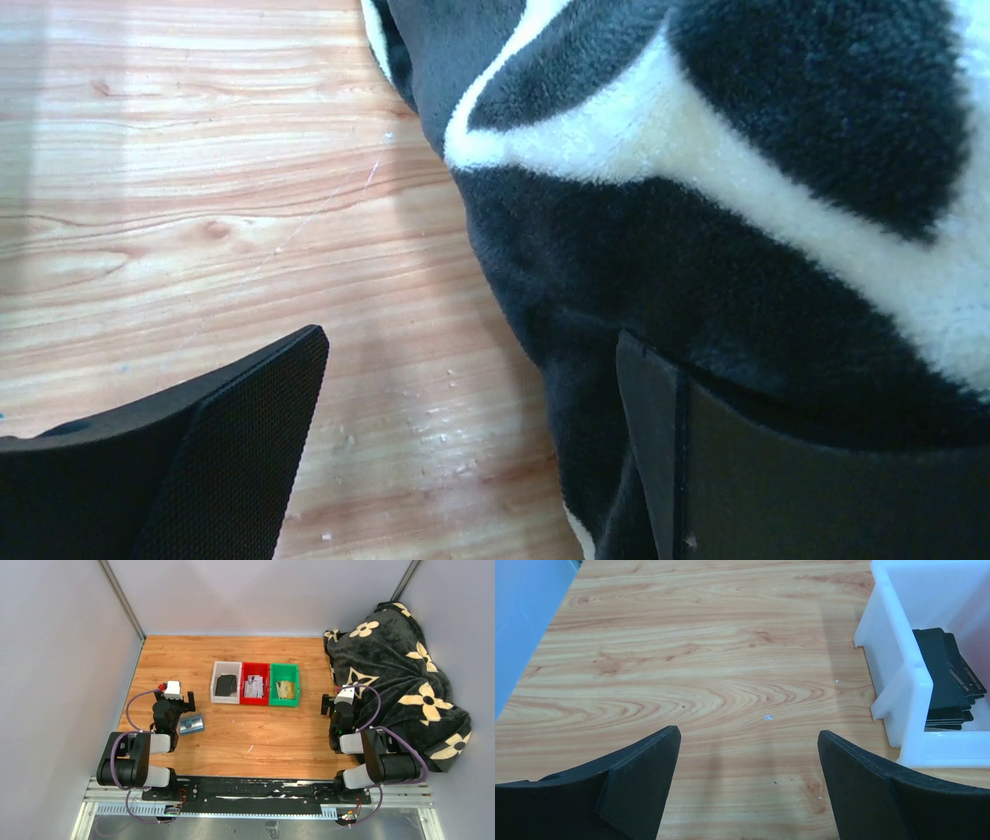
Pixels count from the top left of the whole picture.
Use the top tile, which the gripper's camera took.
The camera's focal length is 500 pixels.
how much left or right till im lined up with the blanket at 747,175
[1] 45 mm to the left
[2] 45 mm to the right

2

